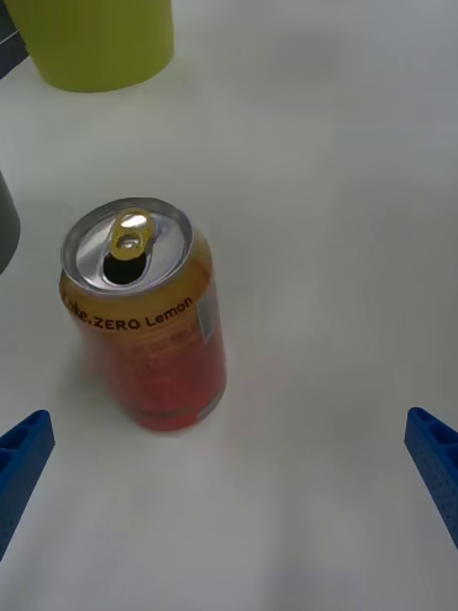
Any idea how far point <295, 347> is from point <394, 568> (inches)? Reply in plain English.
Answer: Going straight from point <295, 347> to point <394, 568> covers 5.1in.
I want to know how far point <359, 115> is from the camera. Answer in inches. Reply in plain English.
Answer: Seen from the camera, point <359, 115> lies at a depth of 18.0in.
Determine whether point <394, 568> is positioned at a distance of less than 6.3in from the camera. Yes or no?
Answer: no
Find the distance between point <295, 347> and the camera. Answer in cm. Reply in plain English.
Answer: Point <295, 347> sits 30.7cm from the camera.
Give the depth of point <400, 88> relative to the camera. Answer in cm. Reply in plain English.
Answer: Point <400, 88> appears at a camera distance of 48.2cm.
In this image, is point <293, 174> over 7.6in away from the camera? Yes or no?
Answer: yes
